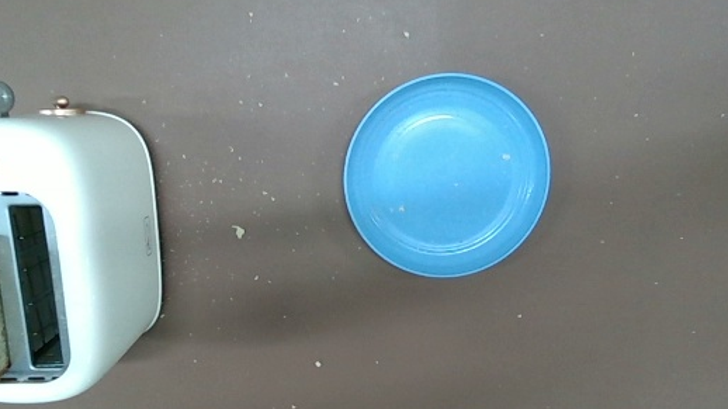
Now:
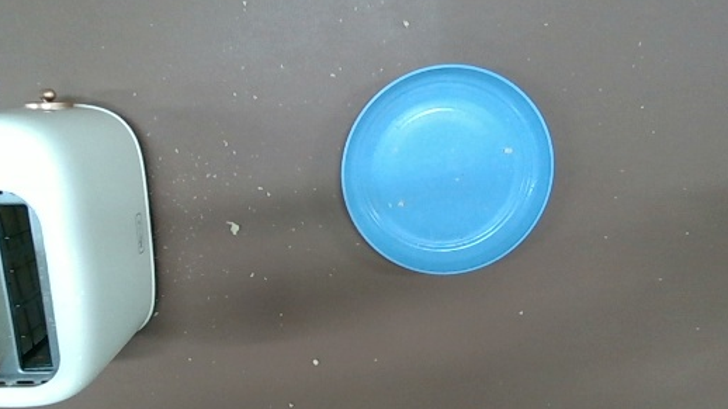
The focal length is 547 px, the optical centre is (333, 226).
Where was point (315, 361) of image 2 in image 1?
[317, 363]
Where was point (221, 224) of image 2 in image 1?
[226, 228]
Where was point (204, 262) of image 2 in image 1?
[210, 265]
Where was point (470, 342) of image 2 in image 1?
[469, 345]
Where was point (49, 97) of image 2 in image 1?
[63, 104]
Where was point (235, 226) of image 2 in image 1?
[240, 230]
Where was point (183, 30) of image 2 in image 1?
[191, 40]
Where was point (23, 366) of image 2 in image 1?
[34, 362]
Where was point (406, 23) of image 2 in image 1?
[407, 33]
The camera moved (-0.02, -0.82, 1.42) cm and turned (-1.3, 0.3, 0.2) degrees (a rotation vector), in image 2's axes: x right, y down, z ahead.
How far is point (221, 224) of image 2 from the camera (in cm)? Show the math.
Same point in image 1: (226, 228)
Lens distortion: small
Corrected for the turn = (226, 228) rotated by (1.3, -0.3, -0.2) degrees = (223, 216)
Parallax in y = 216 - 224 = -8 px, too small to triangulate
Depth by eye ≈ 54.4 cm
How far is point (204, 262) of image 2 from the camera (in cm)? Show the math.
Same point in image 1: (210, 265)
Lens distortion: small
Corrected for the turn = (210, 265) rotated by (1.3, -0.3, -0.2) degrees = (207, 253)
Parallax in y = 253 - 262 = -9 px, too small to triangulate
Depth by eye ≈ 55.3 cm
